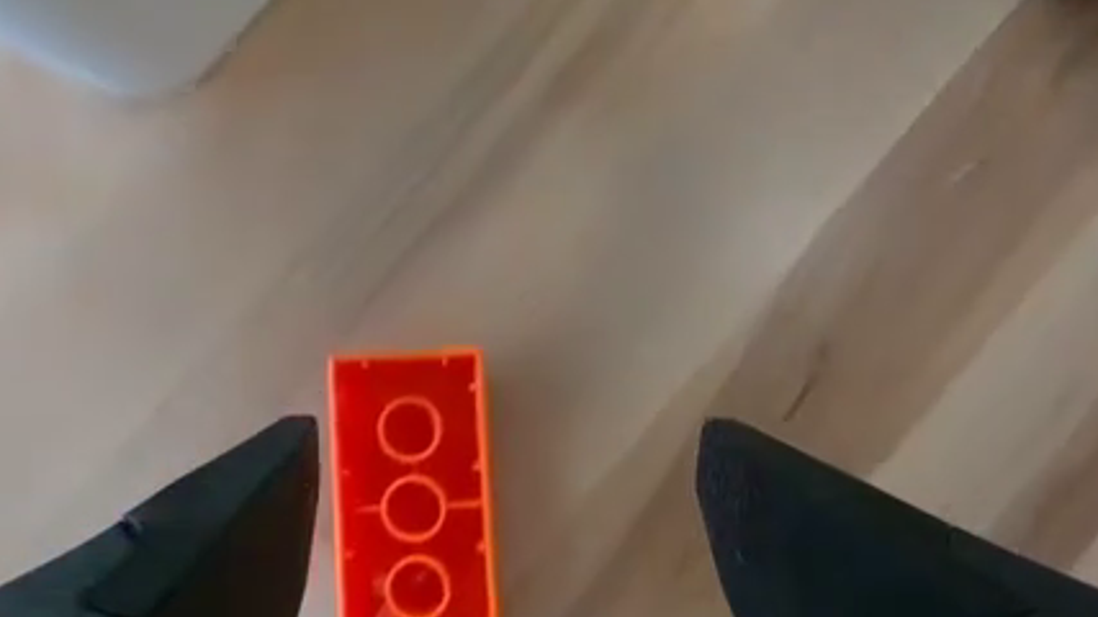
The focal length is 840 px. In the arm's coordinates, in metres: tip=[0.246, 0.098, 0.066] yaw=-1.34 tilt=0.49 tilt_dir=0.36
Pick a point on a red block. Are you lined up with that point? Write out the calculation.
Red block: pixel (410, 518)
Where the gripper would land: (519, 448)
Error right in the picture: about -0.023 m
Error up in the picture: about -0.014 m
Picture right, in the arm's axes = (cos(yaw), sin(yaw)) = (cos(-1.34), sin(-1.34)) = (0.229, -0.973)
Picture up, in the arm's axes = (-sin(yaw), cos(yaw)) = (0.973, 0.229)
Move = error right * picture right + error up * picture up = -0.023 * (0.229, -0.973) + (-0.014) * (0.973, 0.229) = (-0.019, 0.019) m
Target = tip + move = (0.246, 0.098) + (-0.019, 0.019) = (0.227, 0.117) m
Length of the move = sqrt((-0.019)^2 + 0.019^2) = 0.027 m
Lined up (within 0.02 m)? 0.027 >= 0.02, so no
